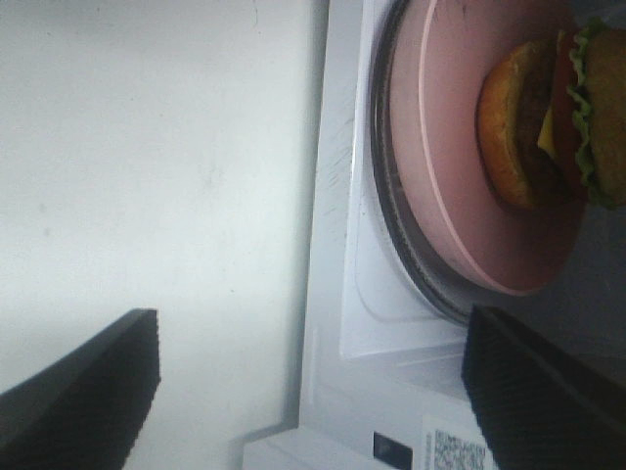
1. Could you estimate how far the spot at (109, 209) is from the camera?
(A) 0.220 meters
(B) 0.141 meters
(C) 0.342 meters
A
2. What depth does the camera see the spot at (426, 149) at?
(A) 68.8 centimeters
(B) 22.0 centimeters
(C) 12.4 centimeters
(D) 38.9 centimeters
B
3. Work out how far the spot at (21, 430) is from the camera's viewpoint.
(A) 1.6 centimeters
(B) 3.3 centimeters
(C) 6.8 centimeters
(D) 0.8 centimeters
C
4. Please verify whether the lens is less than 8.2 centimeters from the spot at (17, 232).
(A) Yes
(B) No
B
